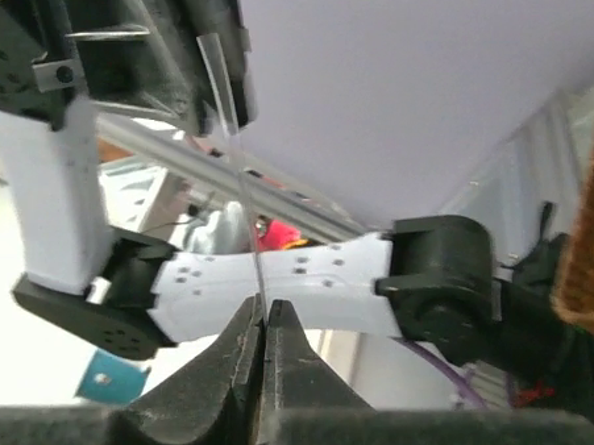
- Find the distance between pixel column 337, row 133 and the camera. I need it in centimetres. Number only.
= 69.1
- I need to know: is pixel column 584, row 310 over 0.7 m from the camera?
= No
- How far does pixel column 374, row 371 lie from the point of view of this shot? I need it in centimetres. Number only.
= 71.4
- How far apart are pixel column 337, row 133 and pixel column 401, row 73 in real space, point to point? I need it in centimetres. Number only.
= 11.0
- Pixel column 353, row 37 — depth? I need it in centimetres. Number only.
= 59.6
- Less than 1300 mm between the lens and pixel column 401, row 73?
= Yes
